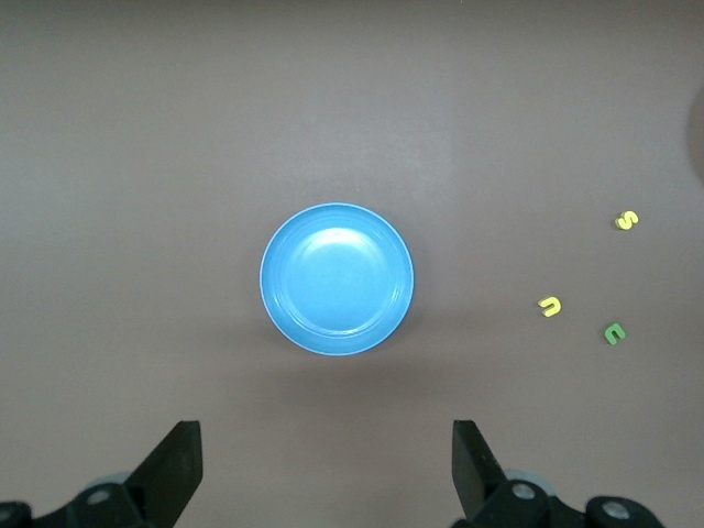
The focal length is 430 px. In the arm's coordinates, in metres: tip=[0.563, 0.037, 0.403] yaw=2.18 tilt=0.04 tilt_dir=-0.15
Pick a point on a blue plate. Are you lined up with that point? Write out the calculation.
Blue plate: at (336, 275)
Going straight down, the gripper lands at: (356, 280)
Error right in the image ≈ -0.026 m
Error up in the image ≈ 0.006 m
Image right, in the arm's axes = (cos(yaw), sin(yaw)) = (cos(2.18), sin(2.18)) = (-0.572, 0.820)
Image up, in the arm's axes = (-sin(yaw), cos(yaw)) = (-0.820, -0.572)
Move = error right × image right + error up × image up = -0.026 × (-0.572, 0.820) + 0.006 × (-0.820, -0.572) = (0.010, -0.025) m
New position = tip + move = (0.563, 0.037) + (0.010, -0.025) = (0.573, 0.012) m
Length of the move = √(0.010² + (-0.025)²) = 0.027 m
Lined up (within 0.02 m)? 0.027 ≥ 0.02, so no
